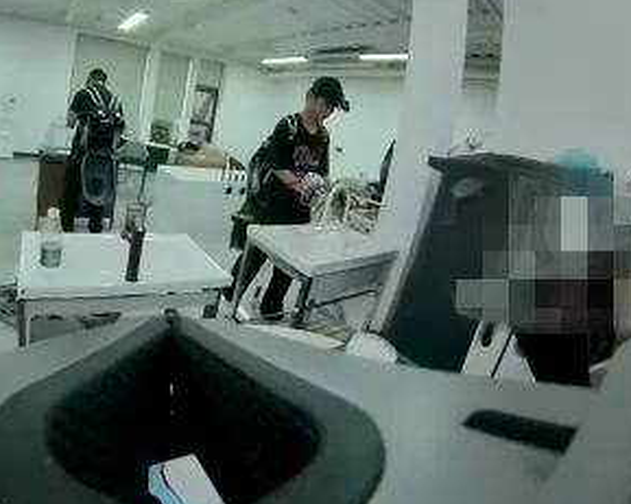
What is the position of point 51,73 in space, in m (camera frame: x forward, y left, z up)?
(3.548, 4.048, 2.767)

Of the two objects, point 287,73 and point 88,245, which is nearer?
point 88,245

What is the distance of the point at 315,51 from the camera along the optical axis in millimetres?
5331

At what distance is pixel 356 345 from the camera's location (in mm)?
425

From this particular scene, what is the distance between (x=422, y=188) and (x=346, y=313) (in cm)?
96.6

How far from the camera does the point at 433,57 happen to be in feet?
5.723

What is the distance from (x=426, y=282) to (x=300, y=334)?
34.94 inches

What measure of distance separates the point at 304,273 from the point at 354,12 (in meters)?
3.954

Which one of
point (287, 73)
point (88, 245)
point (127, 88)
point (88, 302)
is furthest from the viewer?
point (287, 73)

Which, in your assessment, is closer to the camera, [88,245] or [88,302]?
[88,302]

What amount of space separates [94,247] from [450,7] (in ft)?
7.214

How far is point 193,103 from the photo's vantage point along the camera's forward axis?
16.364ft

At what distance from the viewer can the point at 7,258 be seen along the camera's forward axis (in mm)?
1913

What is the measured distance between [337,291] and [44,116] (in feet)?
17.400

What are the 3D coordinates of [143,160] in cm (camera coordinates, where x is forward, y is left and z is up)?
(399.2, 230.5, 120.8)

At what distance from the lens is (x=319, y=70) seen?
19.247ft

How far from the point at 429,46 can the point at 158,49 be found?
4.629m

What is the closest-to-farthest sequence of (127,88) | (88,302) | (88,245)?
(88,302), (88,245), (127,88)

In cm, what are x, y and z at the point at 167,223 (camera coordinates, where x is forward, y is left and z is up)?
(376.5, 175.7, 29.2)

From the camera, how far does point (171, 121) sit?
494.7 centimetres

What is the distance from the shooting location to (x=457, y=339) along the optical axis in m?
1.350

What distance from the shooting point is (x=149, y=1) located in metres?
3.393

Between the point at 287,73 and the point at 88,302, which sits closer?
the point at 88,302
